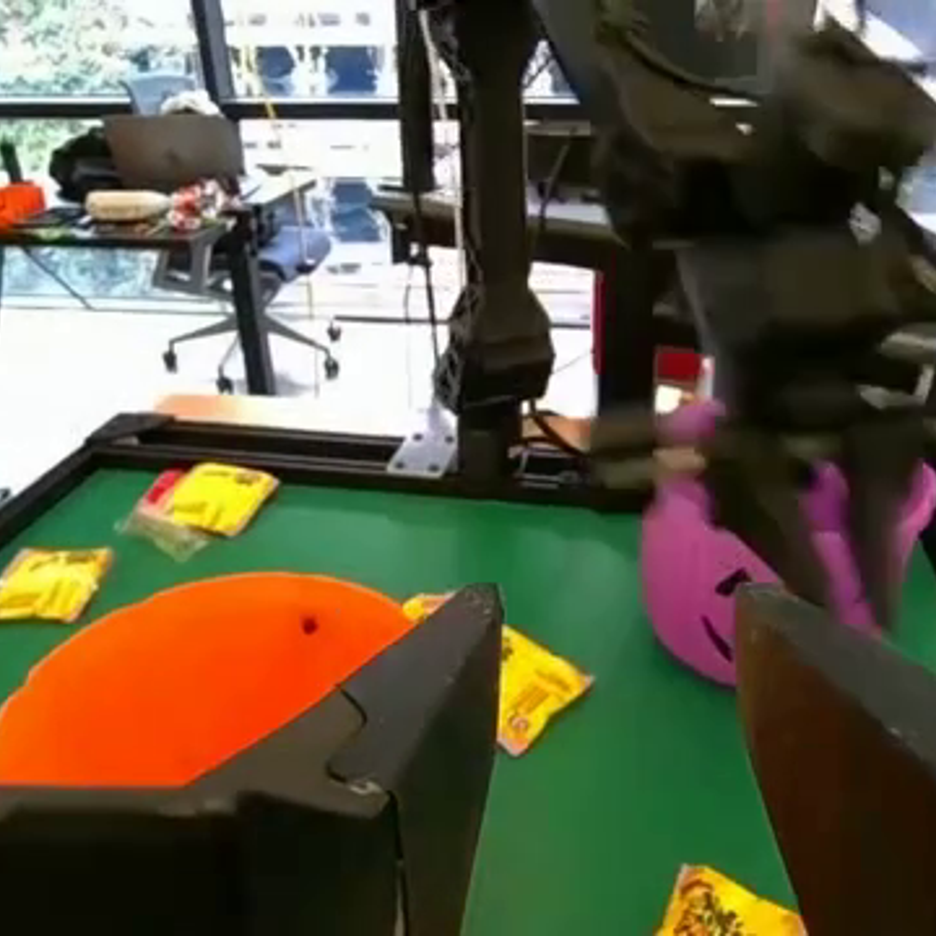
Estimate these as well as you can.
Suppose the planner flips the frame vertically. Which side, left or right, holds the orange bucket located at (170, 687)? Answer: Left.
Moving the yellow candy packet located at (214, 503) the greatest distance sideways to touch a side border, which border, right or left, would it touch? Answer: Right.
